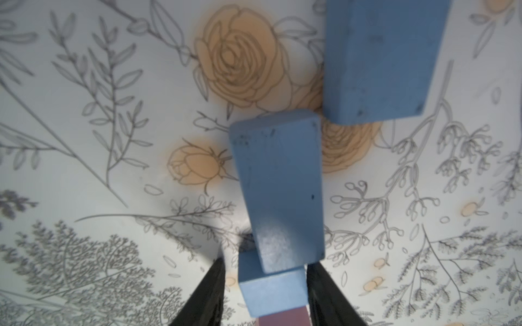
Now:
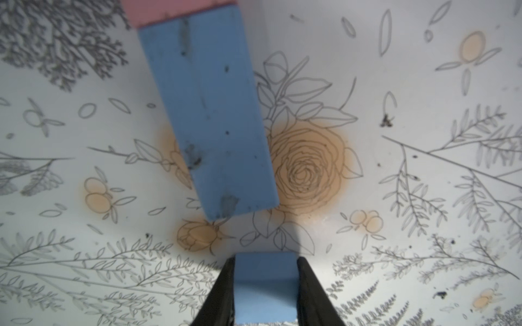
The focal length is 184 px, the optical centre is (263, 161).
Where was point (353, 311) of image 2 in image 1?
out of view
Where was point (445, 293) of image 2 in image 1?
out of view
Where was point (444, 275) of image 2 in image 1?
out of view
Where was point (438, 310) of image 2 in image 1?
out of view
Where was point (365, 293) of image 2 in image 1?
out of view
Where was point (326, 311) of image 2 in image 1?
on the gripper
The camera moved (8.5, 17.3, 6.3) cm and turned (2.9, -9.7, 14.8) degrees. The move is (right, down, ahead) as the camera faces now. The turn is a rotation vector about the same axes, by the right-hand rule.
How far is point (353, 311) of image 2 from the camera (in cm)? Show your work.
Same point in image 1: out of view, so can't triangulate
Depth by eye ≈ 11.5 cm
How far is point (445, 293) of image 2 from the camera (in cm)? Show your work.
Same point in image 1: out of view, so can't triangulate
Depth by eye ≈ 11.5 cm
